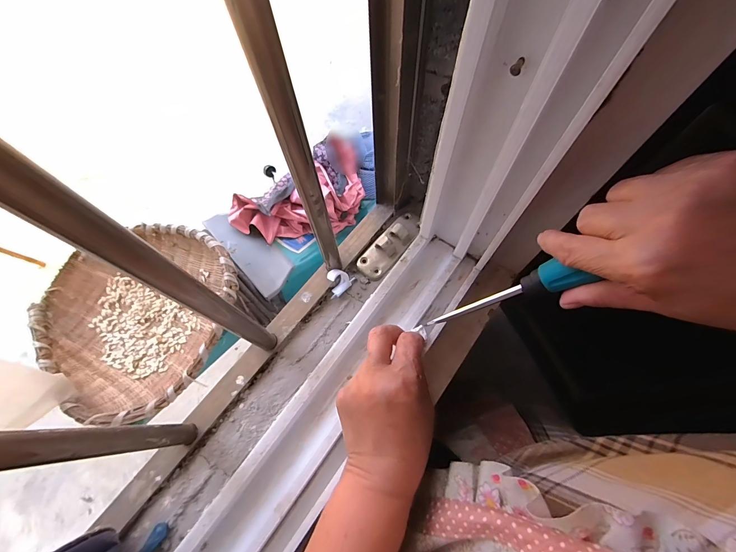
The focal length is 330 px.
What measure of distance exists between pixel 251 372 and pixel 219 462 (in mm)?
87

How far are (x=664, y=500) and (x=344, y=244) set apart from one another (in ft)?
1.103

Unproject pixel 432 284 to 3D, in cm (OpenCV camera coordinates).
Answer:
(7.0, 0.9, 35.7)

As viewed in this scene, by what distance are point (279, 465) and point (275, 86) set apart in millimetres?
316

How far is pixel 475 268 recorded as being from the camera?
359 mm

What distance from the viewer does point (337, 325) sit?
1.210ft

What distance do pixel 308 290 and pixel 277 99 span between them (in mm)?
229

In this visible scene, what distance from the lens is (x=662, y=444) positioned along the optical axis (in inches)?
9.22

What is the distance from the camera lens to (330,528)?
23.8cm

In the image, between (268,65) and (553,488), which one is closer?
(268,65)

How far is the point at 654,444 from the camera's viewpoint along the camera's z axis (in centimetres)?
23.8

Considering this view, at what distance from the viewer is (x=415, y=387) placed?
253mm

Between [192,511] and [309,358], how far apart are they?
170mm

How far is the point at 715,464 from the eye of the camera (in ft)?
0.647

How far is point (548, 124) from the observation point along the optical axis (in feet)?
0.674

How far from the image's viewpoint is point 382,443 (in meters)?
0.250

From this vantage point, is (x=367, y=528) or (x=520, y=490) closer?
(x=520, y=490)

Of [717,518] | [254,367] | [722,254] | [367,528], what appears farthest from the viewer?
[254,367]

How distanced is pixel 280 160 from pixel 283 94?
2.927ft

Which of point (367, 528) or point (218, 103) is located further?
point (218, 103)

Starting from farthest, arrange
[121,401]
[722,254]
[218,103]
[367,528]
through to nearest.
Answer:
[218,103], [121,401], [367,528], [722,254]

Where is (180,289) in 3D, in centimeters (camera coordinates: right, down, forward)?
(-11.4, 0.8, 20.0)

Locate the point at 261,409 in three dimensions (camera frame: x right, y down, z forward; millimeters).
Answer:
(-108, 136, 332)
